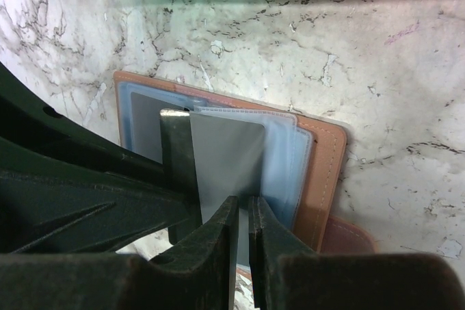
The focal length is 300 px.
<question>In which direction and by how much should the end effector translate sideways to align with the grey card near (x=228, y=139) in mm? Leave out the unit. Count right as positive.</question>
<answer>-8</answer>
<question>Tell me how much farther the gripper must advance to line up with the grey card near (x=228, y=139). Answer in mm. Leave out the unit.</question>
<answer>23</answer>
